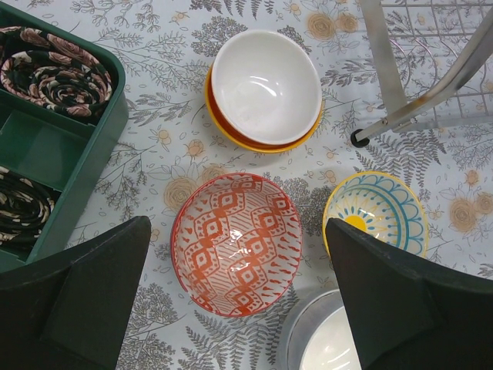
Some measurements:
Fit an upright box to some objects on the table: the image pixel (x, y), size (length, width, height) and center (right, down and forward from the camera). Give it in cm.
- red patterned bowl: [236, 243]; [11.5, 11.0, 8.8]; [-1.2, 5.5, 29.0] cm

